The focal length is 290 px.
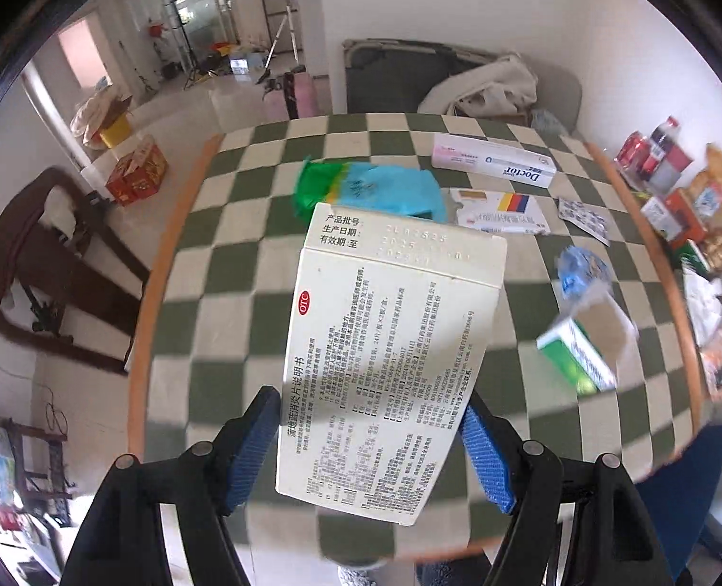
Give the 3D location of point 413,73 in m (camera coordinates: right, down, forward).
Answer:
(0.195, -0.850, 0.864)

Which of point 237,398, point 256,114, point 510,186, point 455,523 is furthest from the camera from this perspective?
point 256,114

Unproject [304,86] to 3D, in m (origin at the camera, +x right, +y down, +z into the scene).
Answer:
(-0.265, -0.975, 1.095)

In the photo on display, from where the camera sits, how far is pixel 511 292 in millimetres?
315

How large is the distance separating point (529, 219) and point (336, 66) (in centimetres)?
105.3

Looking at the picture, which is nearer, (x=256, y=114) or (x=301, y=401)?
(x=301, y=401)

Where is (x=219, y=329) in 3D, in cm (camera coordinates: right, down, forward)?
(-16.3, 4.0, 30.4)

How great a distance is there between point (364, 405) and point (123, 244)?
878mm

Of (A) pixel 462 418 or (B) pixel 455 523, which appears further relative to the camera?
(B) pixel 455 523

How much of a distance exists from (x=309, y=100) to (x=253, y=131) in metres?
0.856

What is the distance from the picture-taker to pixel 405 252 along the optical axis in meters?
0.095

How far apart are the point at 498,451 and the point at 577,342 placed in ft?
0.736

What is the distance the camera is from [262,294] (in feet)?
1.058

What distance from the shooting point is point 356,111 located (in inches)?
42.59

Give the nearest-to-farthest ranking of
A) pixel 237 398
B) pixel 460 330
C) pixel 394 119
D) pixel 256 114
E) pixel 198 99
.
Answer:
1. pixel 460 330
2. pixel 237 398
3. pixel 394 119
4. pixel 256 114
5. pixel 198 99

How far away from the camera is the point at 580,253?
0.310m

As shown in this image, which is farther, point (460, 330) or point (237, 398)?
point (237, 398)

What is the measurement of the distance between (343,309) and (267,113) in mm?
1415

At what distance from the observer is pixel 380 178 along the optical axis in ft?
1.191

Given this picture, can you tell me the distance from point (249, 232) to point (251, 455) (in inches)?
13.37

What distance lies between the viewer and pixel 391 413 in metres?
0.100

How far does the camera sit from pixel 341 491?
10.9cm

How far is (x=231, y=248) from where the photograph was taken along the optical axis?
1.167 feet
